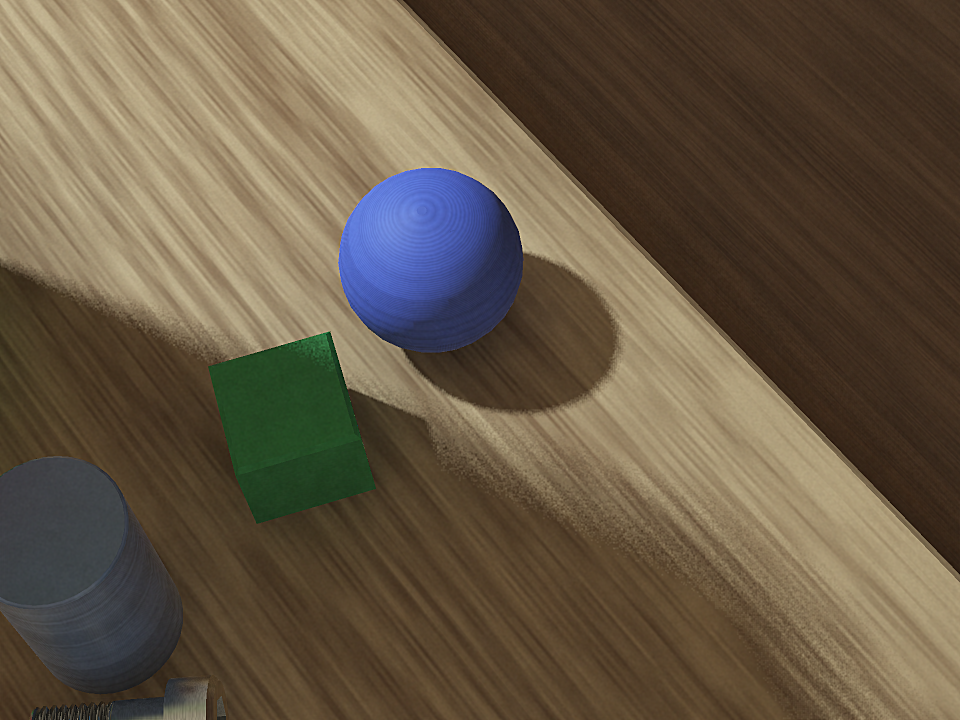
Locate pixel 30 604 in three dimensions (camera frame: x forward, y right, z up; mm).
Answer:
(350, -82, -45)

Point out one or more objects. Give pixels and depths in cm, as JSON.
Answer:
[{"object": "cube", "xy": [291, 427], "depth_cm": 38.9}, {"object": "ball", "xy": [430, 260], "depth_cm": 39.3}]

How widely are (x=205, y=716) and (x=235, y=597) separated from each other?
37 millimetres

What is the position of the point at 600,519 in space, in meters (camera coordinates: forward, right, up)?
(0.403, 0.025, -0.034)

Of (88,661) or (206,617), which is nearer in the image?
(88,661)

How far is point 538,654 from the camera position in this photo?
0.390 metres

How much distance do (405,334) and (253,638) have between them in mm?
71

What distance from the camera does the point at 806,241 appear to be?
97.6 cm

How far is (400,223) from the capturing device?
15.56 inches

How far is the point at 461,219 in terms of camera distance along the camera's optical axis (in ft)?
1.299

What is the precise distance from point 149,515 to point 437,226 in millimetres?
89

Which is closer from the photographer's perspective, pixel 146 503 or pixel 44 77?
pixel 146 503

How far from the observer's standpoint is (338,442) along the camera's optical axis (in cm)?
38.7

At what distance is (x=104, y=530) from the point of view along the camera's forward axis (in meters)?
0.356

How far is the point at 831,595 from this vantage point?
391 mm

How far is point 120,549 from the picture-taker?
35.4 cm

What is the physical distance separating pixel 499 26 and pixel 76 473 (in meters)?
0.837

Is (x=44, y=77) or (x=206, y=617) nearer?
(x=206, y=617)
